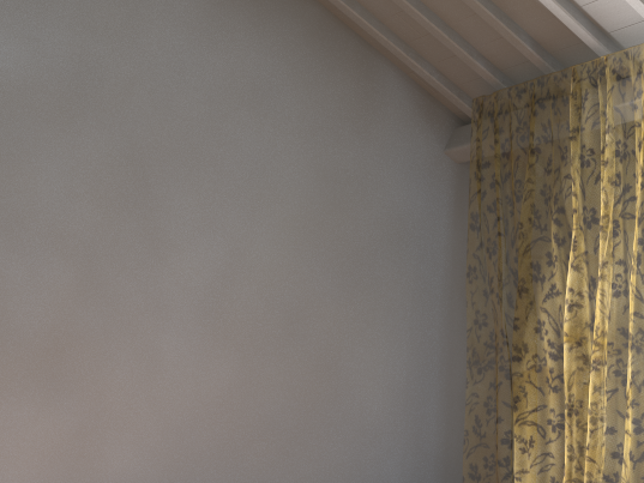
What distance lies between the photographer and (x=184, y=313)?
5.68 metres

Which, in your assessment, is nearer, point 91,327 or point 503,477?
point 91,327

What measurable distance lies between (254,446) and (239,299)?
31.4 inches

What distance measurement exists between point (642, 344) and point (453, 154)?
8.61 m

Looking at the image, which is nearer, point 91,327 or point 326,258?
point 91,327

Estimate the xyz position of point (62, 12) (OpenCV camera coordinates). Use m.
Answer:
(-1.31, -1.16, 5.51)

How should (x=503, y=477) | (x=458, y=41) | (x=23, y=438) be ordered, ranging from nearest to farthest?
(x=23, y=438) → (x=458, y=41) → (x=503, y=477)

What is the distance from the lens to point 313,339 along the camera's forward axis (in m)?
6.03

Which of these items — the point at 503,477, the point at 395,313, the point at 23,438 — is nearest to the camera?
the point at 23,438

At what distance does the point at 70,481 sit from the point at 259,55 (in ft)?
8.11

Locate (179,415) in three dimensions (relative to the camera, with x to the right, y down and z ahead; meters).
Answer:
(-0.73, 0.90, 5.63)

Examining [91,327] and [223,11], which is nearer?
[91,327]

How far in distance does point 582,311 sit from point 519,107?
27.0ft

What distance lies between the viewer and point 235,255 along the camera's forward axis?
19.2 feet

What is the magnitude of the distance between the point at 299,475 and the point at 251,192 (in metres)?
1.58

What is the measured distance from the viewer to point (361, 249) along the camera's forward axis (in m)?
6.22

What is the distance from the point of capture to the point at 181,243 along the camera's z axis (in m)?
5.71

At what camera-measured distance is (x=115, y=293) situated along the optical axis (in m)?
5.52

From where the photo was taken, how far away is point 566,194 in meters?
15.7

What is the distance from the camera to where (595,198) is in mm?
15338

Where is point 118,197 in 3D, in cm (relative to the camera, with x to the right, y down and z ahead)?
(-104, -23, 557)

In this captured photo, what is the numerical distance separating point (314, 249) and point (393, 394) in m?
0.98

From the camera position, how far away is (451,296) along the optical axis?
6.49 metres
